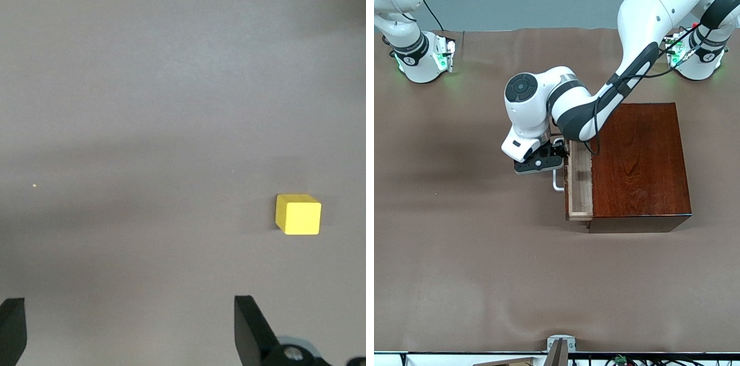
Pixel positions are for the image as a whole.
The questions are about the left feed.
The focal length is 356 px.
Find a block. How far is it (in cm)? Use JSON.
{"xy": [299, 215], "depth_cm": 51.2}
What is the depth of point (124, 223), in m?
0.57
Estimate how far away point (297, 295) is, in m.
0.59
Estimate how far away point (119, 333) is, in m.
0.62
